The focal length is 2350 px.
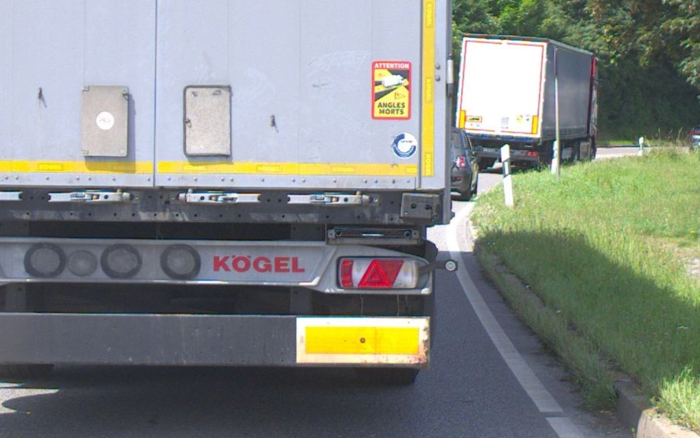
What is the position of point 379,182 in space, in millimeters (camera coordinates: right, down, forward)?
(126, -152, 10022)

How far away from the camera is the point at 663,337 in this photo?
13.6 m

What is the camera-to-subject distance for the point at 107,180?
10.0 meters

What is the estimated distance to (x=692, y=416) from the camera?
34.2ft

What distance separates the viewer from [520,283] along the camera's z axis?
1922cm

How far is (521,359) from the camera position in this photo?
14.7 meters

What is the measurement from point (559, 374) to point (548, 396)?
116 cm

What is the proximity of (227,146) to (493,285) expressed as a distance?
36.6 feet

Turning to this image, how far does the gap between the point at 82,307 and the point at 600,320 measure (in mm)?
4708

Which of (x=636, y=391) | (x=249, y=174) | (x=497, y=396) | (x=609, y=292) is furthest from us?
(x=609, y=292)

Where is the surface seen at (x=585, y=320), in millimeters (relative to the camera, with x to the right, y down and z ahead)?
(1515, 651, 15229)

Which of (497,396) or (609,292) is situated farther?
(609,292)

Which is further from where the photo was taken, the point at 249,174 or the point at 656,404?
the point at 656,404

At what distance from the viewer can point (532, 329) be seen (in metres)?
16.8

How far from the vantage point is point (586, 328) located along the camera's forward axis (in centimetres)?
1479

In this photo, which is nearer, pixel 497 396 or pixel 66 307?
pixel 66 307

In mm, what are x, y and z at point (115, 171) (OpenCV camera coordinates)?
(-999, -203, 10009)

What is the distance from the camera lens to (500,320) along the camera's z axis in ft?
57.3

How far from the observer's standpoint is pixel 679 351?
1232 cm

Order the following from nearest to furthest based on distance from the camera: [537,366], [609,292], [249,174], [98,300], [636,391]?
1. [249,174]
2. [98,300]
3. [636,391]
4. [537,366]
5. [609,292]

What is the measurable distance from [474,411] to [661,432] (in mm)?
1579

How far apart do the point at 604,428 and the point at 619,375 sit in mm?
709

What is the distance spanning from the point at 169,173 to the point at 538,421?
8.87 ft
